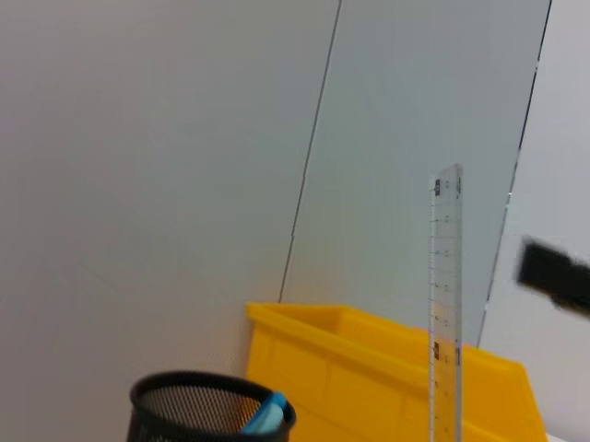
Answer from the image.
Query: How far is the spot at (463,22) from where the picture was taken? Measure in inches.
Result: 25 inches
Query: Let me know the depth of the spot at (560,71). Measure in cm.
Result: 76 centimetres
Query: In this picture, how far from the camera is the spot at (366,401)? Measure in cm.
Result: 39 centimetres
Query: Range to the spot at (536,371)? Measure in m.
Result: 0.74 metres
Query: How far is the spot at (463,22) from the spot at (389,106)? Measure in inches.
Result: 6 inches
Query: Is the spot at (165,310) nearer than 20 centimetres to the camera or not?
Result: no
